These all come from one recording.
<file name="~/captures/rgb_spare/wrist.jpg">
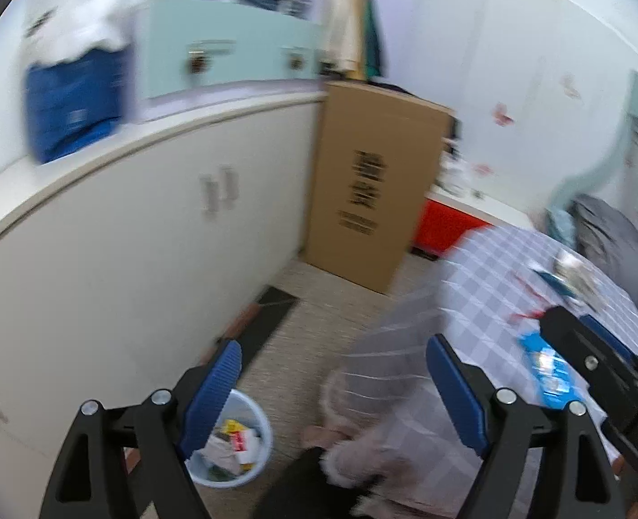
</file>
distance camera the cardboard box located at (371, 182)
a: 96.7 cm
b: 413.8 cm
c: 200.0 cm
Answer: a
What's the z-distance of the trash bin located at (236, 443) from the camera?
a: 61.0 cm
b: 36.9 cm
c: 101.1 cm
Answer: a
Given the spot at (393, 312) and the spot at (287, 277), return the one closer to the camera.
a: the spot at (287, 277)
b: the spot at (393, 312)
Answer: b
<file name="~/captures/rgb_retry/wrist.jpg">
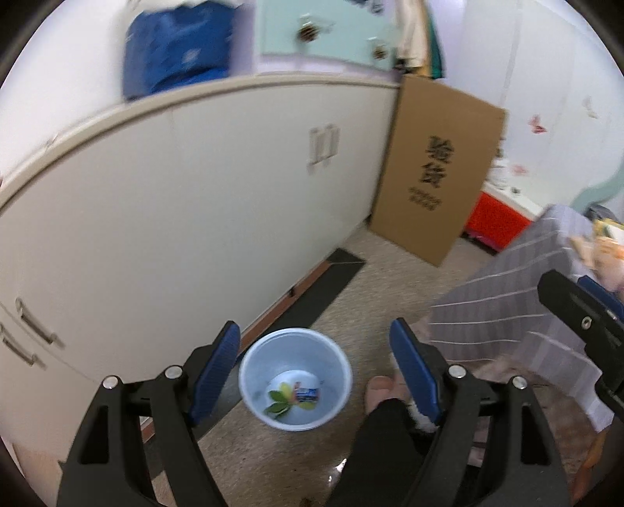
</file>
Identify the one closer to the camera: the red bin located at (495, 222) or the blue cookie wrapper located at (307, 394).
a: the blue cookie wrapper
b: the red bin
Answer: a
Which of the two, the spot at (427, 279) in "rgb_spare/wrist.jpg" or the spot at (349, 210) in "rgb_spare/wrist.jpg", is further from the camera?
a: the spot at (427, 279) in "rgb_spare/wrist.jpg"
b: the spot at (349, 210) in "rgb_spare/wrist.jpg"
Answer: b
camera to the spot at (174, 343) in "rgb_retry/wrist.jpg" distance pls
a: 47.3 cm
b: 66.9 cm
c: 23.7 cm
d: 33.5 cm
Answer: a
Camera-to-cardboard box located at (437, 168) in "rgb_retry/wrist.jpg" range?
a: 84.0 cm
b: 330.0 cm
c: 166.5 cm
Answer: a
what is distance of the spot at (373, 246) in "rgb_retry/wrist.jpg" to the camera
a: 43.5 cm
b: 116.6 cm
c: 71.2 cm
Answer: b
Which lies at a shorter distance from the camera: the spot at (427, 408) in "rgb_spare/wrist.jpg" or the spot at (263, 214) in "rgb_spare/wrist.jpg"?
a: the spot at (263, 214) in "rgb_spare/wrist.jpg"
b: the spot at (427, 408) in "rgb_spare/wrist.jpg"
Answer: b
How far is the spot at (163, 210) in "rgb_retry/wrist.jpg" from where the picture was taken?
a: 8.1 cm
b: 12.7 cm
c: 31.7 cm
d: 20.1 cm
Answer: c
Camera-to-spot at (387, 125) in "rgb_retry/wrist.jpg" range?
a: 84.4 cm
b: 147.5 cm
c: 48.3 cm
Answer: a
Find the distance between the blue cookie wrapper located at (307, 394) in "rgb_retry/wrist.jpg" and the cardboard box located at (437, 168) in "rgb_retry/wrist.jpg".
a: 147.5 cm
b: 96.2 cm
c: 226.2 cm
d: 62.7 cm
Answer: b
